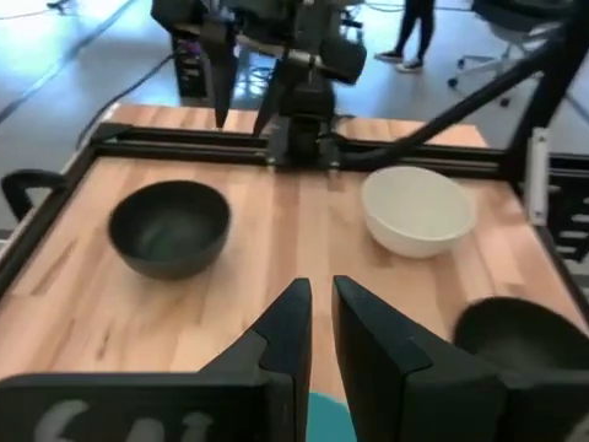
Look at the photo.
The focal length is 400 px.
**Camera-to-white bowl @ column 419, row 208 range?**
It's roughly 59.0 centimetres from the lens.

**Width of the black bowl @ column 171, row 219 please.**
14.3 centimetres wide.

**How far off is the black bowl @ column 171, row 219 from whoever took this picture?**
Maybe 54.6 centimetres.

